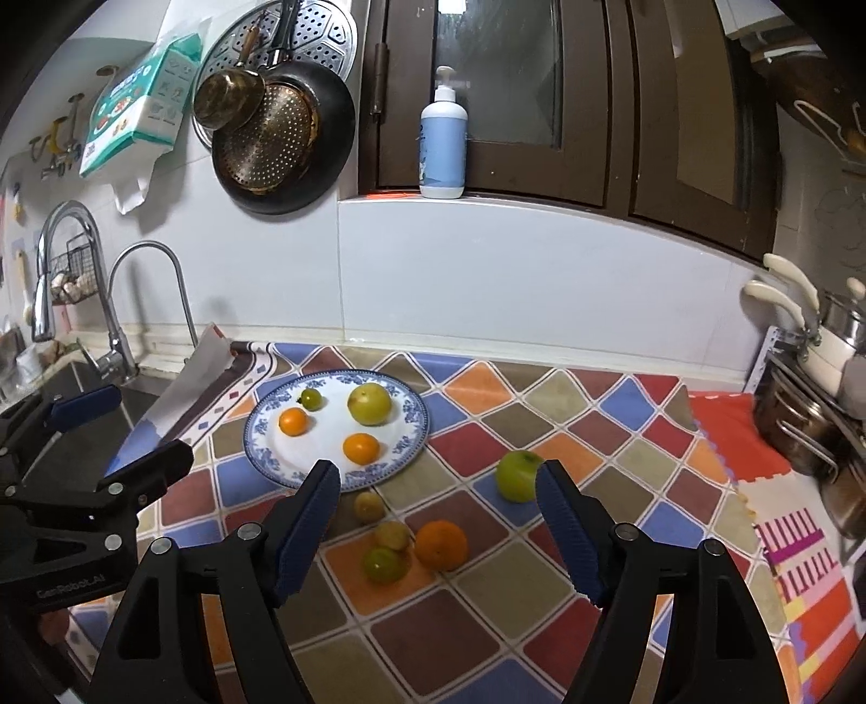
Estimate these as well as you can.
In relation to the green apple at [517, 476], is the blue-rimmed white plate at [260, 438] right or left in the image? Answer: left
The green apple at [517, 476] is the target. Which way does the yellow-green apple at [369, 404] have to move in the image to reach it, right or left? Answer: right
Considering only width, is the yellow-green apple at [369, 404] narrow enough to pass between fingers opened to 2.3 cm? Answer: no
